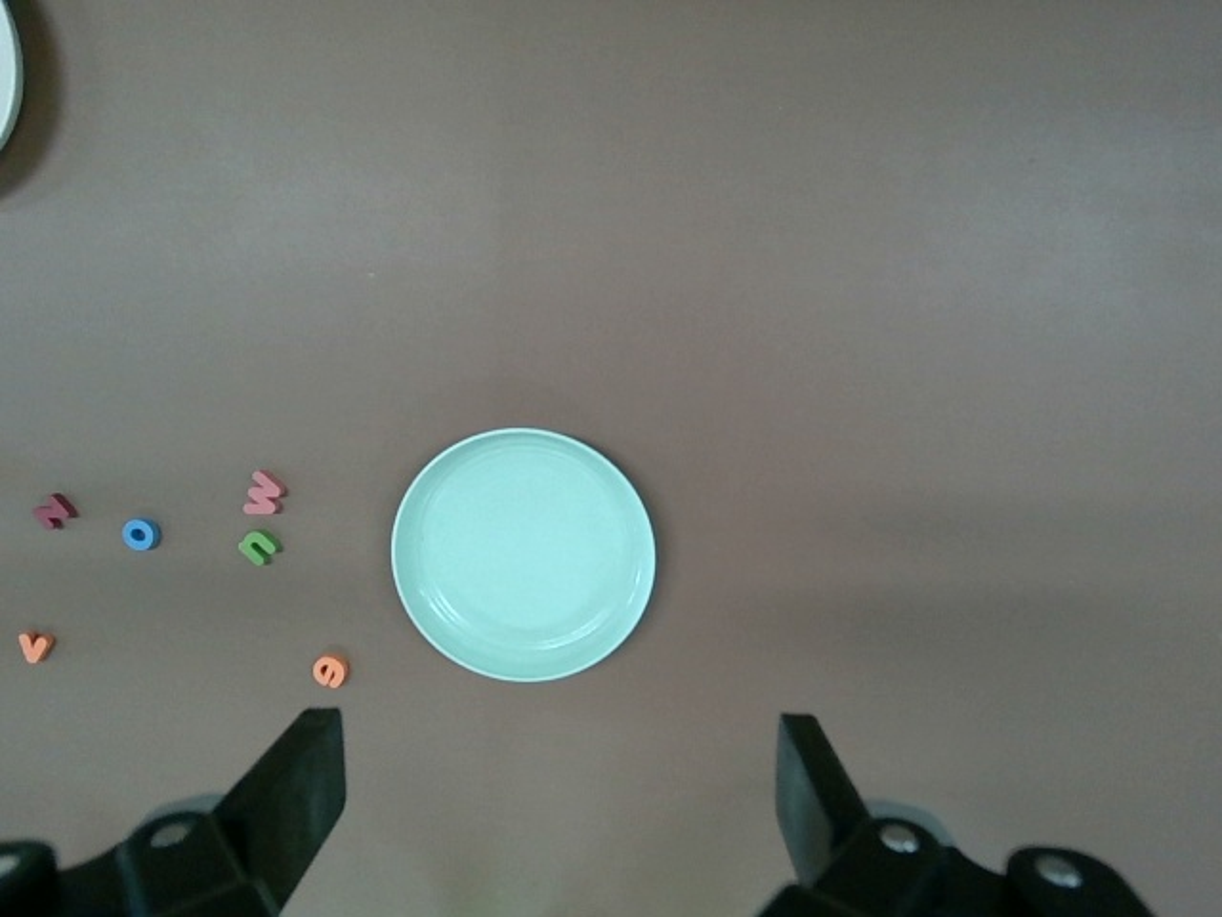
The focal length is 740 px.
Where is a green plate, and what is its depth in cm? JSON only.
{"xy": [524, 553], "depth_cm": 57.6}
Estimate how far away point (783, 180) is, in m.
0.524
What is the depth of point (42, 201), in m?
0.546
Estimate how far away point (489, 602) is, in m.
0.584
